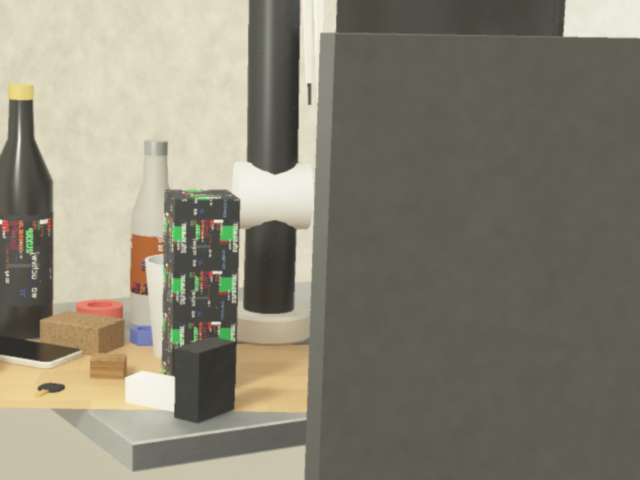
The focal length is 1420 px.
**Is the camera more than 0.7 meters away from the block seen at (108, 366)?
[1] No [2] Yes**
[2] Yes

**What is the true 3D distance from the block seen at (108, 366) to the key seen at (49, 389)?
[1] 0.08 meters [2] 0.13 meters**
[1] 0.08 meters

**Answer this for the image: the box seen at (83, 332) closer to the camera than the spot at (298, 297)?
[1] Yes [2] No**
[1] Yes

